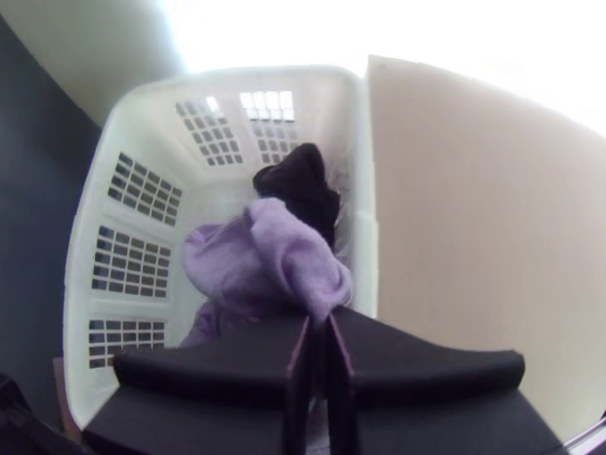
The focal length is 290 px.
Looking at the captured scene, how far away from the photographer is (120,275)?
42.1cm

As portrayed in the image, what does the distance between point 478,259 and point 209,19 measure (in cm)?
65.3

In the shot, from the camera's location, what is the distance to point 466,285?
11.70 inches

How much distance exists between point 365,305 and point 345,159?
175 mm

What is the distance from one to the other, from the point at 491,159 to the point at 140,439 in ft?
1.47

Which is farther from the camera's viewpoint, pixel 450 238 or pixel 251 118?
pixel 251 118

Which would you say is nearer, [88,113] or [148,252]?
[148,252]

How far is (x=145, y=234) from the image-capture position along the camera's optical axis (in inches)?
19.19

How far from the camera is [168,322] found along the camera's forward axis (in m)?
0.53

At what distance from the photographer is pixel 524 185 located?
333 mm

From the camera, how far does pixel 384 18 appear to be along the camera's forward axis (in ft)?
1.45

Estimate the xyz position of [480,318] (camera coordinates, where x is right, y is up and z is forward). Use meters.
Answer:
(0.208, -0.108, 0.285)

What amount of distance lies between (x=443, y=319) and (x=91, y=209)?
0.50m

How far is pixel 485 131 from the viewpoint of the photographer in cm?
35.8

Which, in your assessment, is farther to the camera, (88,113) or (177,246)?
(88,113)

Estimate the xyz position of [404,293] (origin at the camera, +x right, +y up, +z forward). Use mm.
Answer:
(110, -72, 296)

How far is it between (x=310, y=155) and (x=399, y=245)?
0.726 ft

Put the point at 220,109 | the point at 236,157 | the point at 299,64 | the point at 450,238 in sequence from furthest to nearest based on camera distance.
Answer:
the point at 236,157 > the point at 220,109 > the point at 299,64 > the point at 450,238

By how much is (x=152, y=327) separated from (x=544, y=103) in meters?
0.89

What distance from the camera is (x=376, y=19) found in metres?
0.45

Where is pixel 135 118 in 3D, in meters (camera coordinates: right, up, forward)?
(-0.294, 0.190, 0.421)

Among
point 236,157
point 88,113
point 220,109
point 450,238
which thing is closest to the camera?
point 450,238

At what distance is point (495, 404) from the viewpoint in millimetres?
34
